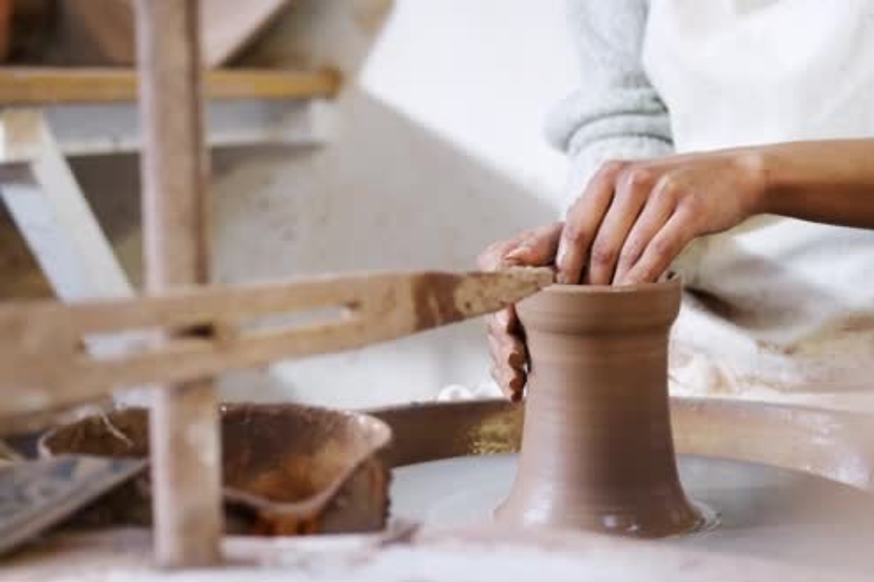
Tell me the depth offset from the brown ceramic bowl at (x=259, y=467) to the wet clay vessel at (x=598, y=414). No need to be exact. about 0.2 m
Need the farther of pixel (x=805, y=36) and pixel (x=13, y=395) from the camera. pixel (x=805, y=36)
What's the distance from my viewpoint to pixel (x=701, y=448)? No need to be exact. about 1.5 m
Find the depth of pixel (x=779, y=176). No need to be exact. about 1.4 m
